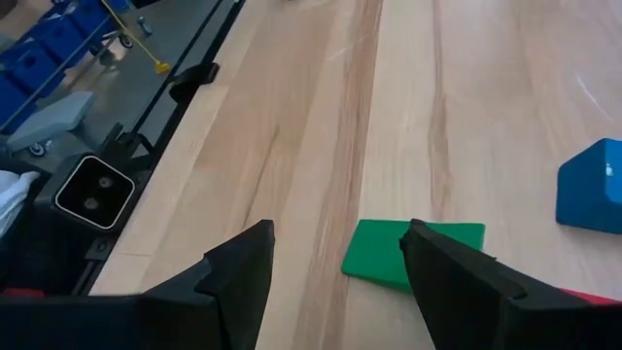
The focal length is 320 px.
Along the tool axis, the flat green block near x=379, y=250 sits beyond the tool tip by 3.1 cm.
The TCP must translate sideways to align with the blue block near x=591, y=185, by 9.7 cm to the right.
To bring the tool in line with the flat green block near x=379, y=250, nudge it right.
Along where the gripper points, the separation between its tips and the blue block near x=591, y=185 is 1.6 cm.
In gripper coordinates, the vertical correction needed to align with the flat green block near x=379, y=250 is 2.9 cm down.
